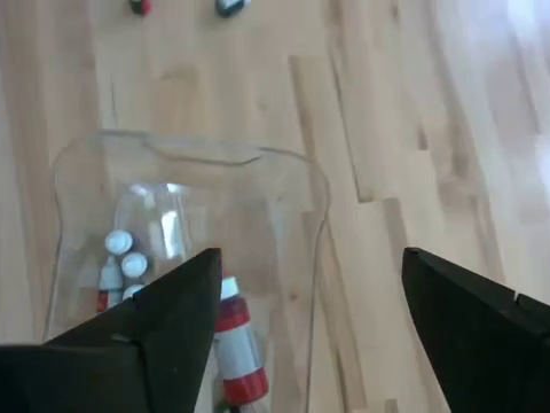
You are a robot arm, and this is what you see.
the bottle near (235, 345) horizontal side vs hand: Left.
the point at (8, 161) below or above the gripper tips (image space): Above.
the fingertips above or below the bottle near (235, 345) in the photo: Above.
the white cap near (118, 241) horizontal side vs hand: Left.
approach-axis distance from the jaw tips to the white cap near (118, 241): 15.1 cm.
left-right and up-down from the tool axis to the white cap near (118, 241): Left: 13.5 cm and down: 6.6 cm.
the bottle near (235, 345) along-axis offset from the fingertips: 13.4 cm.
